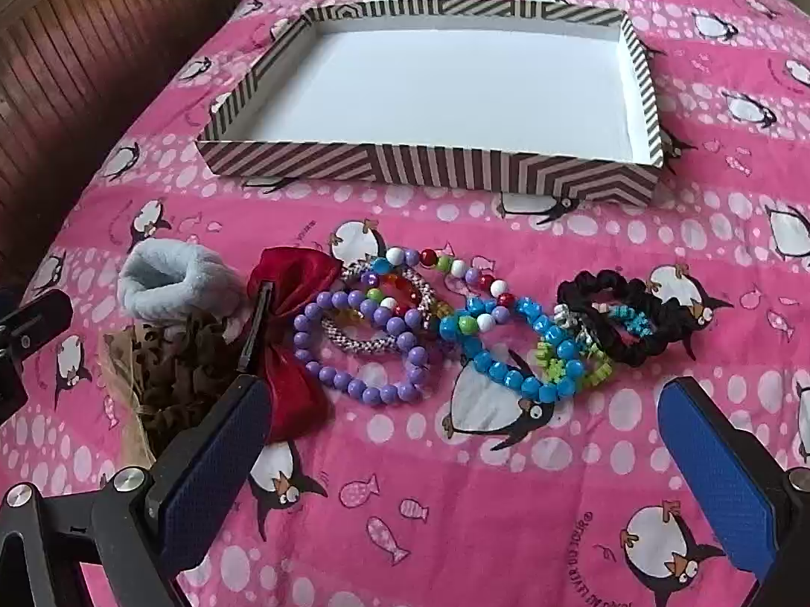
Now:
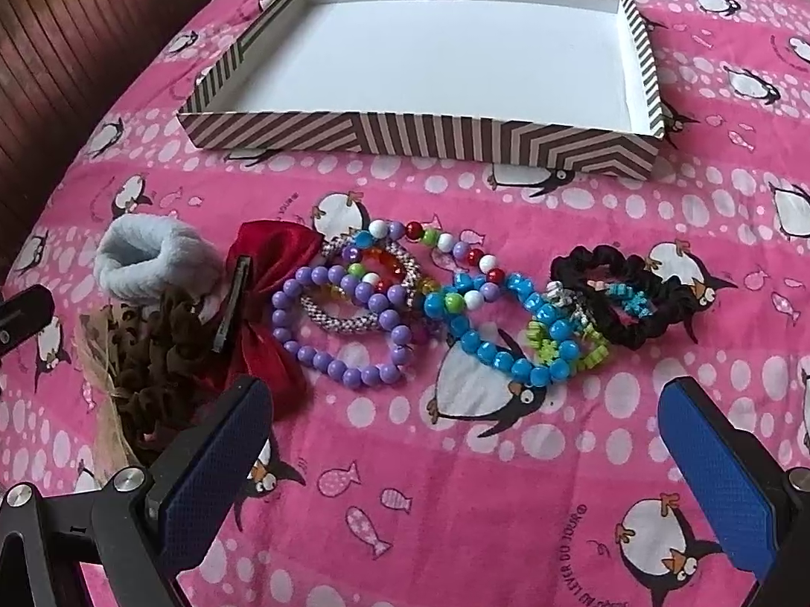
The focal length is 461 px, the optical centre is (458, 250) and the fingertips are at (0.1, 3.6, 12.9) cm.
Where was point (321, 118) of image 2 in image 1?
[337, 149]
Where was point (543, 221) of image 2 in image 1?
[550, 247]
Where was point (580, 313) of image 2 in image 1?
[585, 334]
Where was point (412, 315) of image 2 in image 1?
[428, 337]
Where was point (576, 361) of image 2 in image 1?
[582, 378]
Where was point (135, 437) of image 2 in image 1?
[159, 451]
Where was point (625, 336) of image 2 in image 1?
[627, 354]
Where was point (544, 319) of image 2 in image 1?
[552, 340]
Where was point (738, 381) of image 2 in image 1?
[735, 395]
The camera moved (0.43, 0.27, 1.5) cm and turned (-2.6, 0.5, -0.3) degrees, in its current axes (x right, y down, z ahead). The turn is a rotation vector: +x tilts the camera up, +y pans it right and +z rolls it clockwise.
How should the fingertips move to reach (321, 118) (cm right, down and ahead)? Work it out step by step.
Match in image 1: (337, 149)
Lens distortion: too large to triangulate
Depth by eye ≈ 26.4 cm
Right of the camera ≈ -8.3 cm
Down from the camera ≈ -8.1 cm
Offset = (right, down, depth) - fingertips = (-8.3, -8.1, 26.4) - (0.1, 3.6, 12.9) = (-8.4, -11.7, 13.5) cm
Would the fingertips close on that exact spot? no
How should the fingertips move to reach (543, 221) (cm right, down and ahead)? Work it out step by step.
Match in image 1: (550, 247)
Lens distortion: small
Corrected for the turn = (550, 247) rotated by (2.6, -0.5, 0.3) degrees = (546, 227)
Shift in y = 227 - 221 = 6 px, too small to triangulate
Depth by eye ≈ 25.4 cm
Right of the camera = (x - centre x) · depth / focal length = (543 - 458) · 25.4 / 461 = 4.7 cm
Down from the camera = (y - centre y) · depth / focal length = (221 - 250) · 25.4 / 461 = -1.6 cm
Offset = (right, down, depth) - fingertips = (4.7, -1.6, 25.4) - (0.1, 3.6, 12.9) = (4.6, -5.2, 12.5) cm
Would the fingertips close on that exact spot? no
